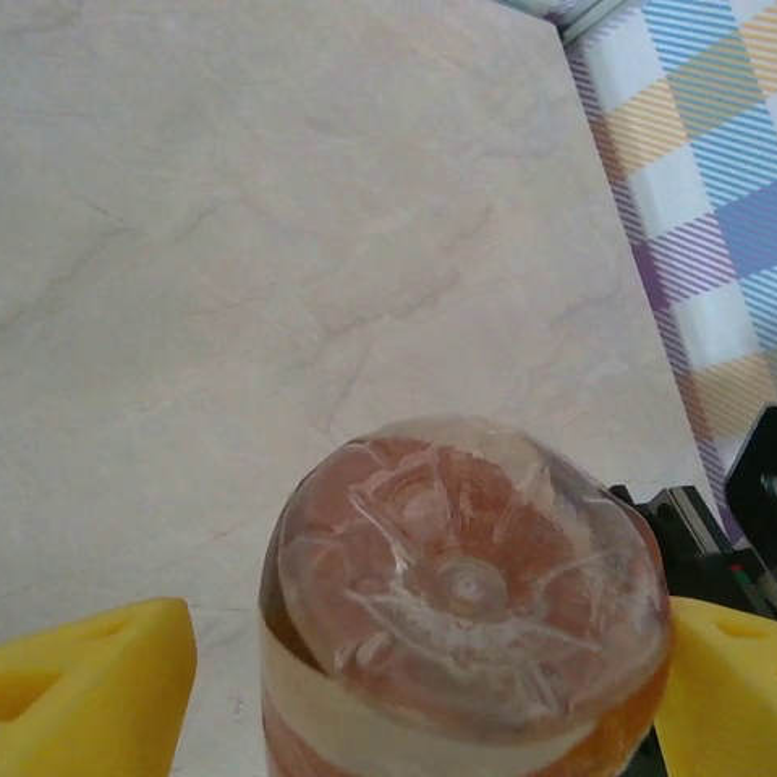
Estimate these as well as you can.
You point straight at the bottle @ <465, 599> after moving 0.2 inches right and 0.6 inches up.
From the lens, the bottle @ <465, 599> is about 3.1 inches away.
